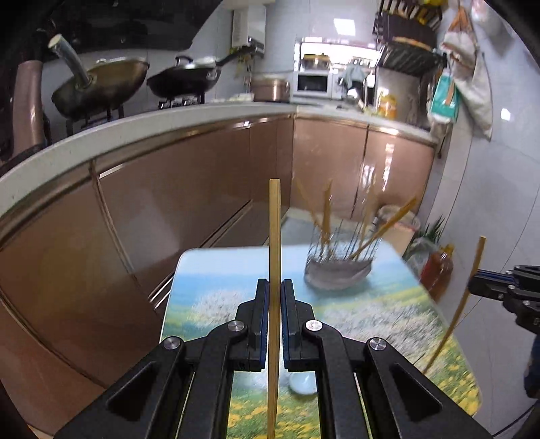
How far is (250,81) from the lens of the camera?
1407 millimetres

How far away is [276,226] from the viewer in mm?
124

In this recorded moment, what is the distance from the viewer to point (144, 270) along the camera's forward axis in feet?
1.277

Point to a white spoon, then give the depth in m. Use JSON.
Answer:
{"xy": [302, 383], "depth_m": 0.241}

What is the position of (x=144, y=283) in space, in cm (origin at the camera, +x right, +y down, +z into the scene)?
(-29.1, 11.9, 39.0)

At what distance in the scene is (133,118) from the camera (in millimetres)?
263

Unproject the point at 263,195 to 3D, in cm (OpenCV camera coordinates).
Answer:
(-5.1, -16.2, 96.1)

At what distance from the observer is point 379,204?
4.035ft

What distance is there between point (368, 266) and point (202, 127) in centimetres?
50.2

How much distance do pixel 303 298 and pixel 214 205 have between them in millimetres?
378

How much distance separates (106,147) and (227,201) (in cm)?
45.3

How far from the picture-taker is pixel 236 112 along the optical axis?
0.559 m

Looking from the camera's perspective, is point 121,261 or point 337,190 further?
point 337,190

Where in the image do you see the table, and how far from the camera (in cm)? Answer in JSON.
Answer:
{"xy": [388, 304], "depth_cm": 38.4}

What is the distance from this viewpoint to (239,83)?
4.477 ft

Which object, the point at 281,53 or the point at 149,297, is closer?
the point at 149,297

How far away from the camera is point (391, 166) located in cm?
107.4

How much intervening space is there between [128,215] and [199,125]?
0.273 metres

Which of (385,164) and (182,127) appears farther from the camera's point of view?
(385,164)
